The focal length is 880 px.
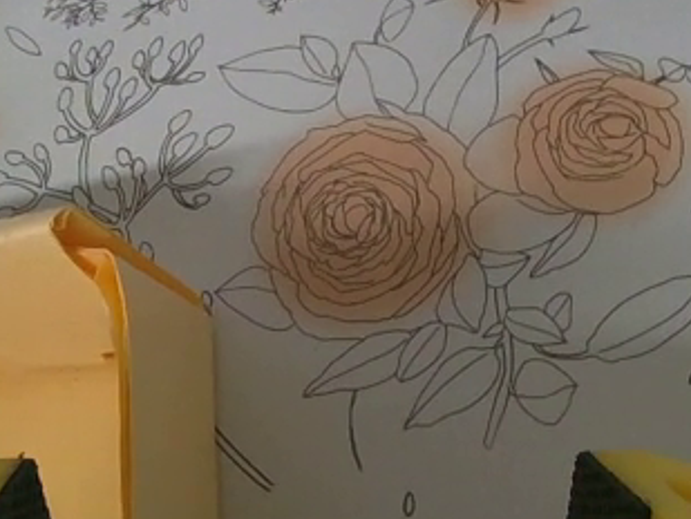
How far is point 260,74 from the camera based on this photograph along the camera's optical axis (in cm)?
16.7

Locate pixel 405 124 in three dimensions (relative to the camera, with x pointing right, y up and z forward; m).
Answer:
(0.011, 0.024, 0.155)

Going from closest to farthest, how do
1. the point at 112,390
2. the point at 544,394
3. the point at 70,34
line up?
the point at 544,394 → the point at 112,390 → the point at 70,34

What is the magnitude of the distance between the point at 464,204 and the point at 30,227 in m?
0.07

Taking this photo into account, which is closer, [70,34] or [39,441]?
[39,441]

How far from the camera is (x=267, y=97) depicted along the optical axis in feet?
0.54

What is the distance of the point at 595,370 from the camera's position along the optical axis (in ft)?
0.44

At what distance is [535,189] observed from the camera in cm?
14.5

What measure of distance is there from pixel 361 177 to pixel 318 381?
3.6cm

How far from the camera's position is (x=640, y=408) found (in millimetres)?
130

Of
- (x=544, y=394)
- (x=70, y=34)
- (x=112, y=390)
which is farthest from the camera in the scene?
(x=70, y=34)

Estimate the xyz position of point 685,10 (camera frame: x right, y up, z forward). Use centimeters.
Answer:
(5.7, 4.2, 14.6)

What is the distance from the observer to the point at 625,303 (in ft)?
0.44

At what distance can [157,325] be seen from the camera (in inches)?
4.97

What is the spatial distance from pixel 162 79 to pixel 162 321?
65 millimetres

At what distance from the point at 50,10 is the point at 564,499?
14.5 cm

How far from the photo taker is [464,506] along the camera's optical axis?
0.13 m

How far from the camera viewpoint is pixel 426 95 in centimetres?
15.6

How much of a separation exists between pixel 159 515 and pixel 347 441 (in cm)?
3.4

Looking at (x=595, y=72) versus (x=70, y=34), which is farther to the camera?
(x=70, y=34)

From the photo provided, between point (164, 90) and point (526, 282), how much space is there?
3.22 inches

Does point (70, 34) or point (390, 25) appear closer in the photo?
point (390, 25)

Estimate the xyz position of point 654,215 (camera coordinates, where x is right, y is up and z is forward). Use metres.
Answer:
(0.048, 0.007, 0.138)
